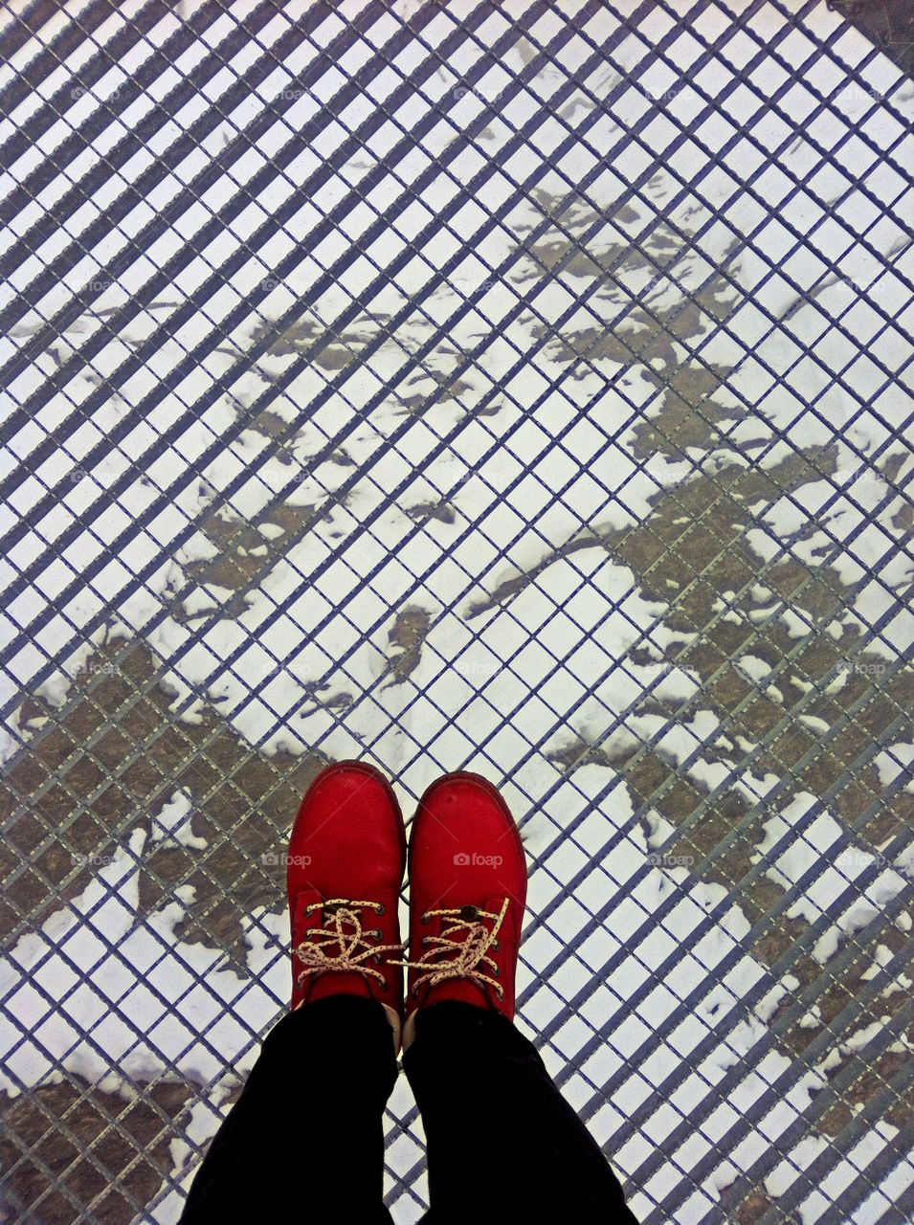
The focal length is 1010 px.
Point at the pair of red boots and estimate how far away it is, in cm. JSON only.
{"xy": [370, 888], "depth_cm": 83.3}
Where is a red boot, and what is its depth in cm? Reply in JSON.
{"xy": [345, 887], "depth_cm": 83.3}
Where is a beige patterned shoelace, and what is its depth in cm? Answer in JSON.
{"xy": [460, 947], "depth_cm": 80.8}
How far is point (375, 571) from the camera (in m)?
0.894
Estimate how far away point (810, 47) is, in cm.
91.3
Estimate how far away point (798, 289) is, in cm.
91.2
